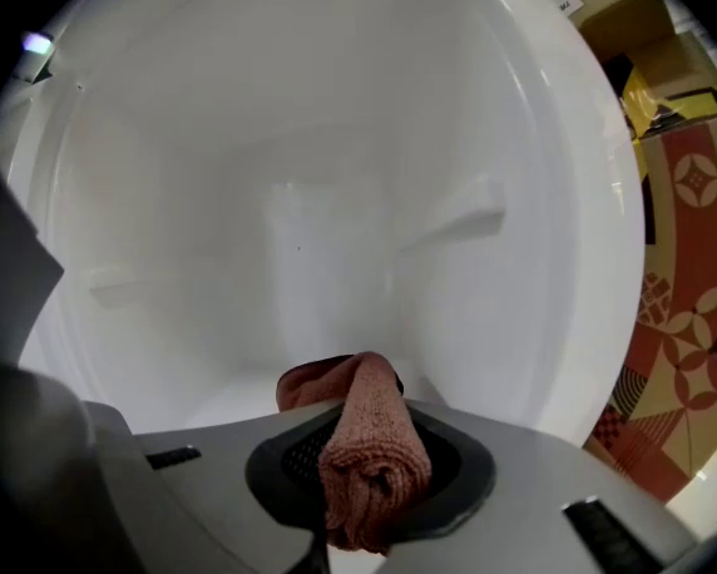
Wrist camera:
(1) Camera distance of the spot at pixel <278, 311>?
Solution: 19.9 cm
(2) Depth comparison between the spot at pixel <321, 420> and the spot at pixel <340, 228>: which is farther?
Solution: the spot at pixel <340, 228>
(3) How far back from the lens is the spot at pixel <366, 330>?
Solution: 18.7 cm
(4) Give the depth of the spot at pixel <275, 245> relative to the camera.
Solution: 19.2 cm
(5) Estimate the distance that separates the spot at pixel <271, 321> and the spot at pixel <275, 245>.
Solution: 8.3 cm
